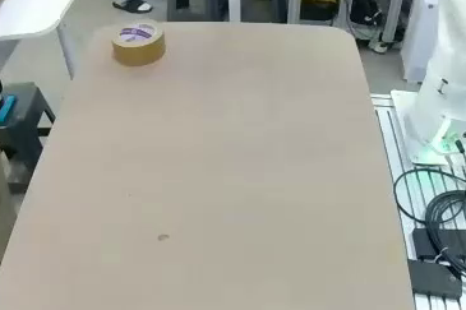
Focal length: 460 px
If the image were mirrored left to right before planning, on which side, left or right, would the tape roll appear?
right
If the image were rotated by two quarter turns, would the tape roll sit on the left or right?
right
